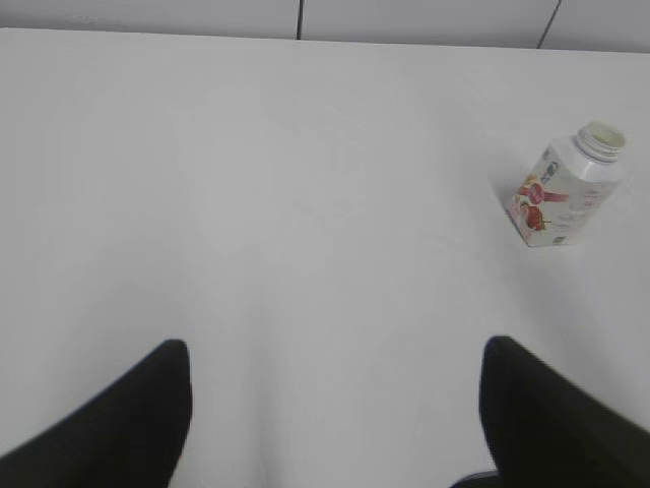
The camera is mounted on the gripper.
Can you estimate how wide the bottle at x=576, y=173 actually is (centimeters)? Just about 6.5 centimeters.
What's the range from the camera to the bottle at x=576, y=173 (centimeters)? Depth: 43.4 centimeters.
